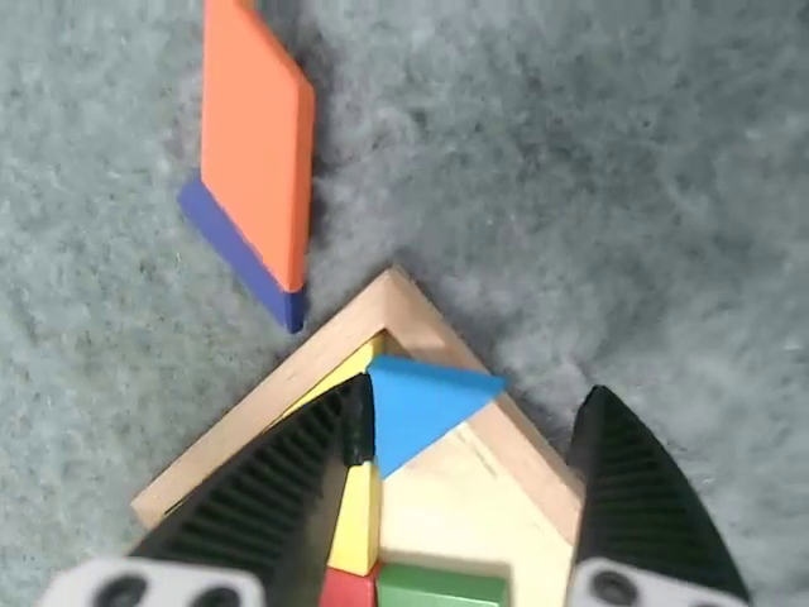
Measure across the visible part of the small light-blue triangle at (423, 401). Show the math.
Real span: about 2.3 cm
Edges: (391, 357), (446, 433)
Span in pixels = sqrt((446 - 391)^2 + (433 - 357)^2) = 94 px
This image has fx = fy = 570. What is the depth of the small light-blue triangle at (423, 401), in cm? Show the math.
Depth = focal length * real span / span in pixels = 570 * 2.3 / 94 = 13.9 cm
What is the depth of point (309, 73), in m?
0.151
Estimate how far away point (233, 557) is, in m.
0.080
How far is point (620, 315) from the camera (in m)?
0.135
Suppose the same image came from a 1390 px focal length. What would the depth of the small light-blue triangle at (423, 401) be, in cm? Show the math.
Depth = focal length * real span / span in pixels = 1390 * 2.3 / 94 = 34.0 cm
